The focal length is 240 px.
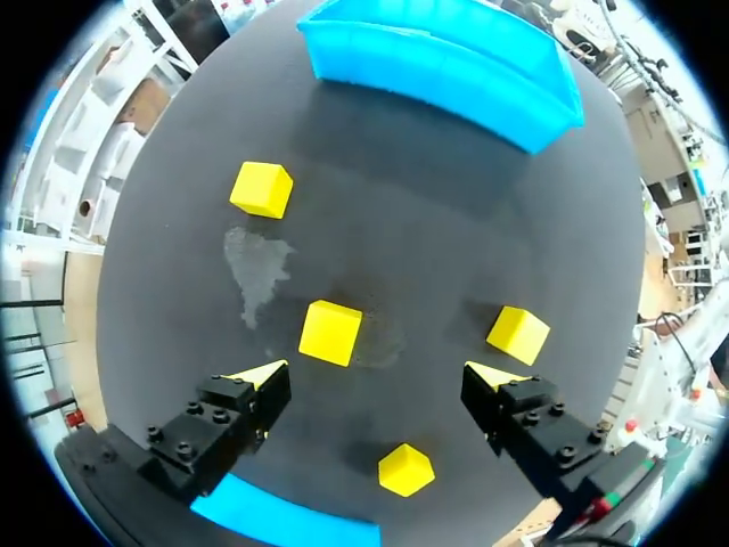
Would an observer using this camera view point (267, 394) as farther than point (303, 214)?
No

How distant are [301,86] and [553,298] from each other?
0.299m

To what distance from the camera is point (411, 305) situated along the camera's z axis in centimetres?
16.2

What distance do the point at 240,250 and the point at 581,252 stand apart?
0.301m

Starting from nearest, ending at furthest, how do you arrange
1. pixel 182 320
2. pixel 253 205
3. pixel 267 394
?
pixel 267 394
pixel 253 205
pixel 182 320

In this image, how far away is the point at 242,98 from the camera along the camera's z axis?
0.532ft

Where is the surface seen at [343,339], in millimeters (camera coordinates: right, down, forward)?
(-18, 34, 131)

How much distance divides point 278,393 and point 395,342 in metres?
0.091

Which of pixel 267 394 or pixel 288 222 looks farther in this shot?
pixel 288 222

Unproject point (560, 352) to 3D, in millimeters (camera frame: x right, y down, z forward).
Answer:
(171, 69, 164)

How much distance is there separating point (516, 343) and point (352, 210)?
144 millimetres

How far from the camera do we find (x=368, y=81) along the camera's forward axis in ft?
0.506

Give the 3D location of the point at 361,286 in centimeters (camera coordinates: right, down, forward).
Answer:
(-0.9, 0.6, 16.1)

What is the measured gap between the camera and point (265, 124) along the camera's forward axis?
16.2cm

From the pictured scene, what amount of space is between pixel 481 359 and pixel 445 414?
0.051m

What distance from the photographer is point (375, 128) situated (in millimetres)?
165

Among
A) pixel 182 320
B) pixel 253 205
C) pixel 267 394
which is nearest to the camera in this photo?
pixel 267 394

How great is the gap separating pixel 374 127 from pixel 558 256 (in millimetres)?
193

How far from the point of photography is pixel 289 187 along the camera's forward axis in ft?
0.517

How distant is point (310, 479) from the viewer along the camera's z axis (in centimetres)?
15.3

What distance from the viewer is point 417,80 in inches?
5.41

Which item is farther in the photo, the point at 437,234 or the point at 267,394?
the point at 437,234

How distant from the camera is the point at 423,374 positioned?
0.161m
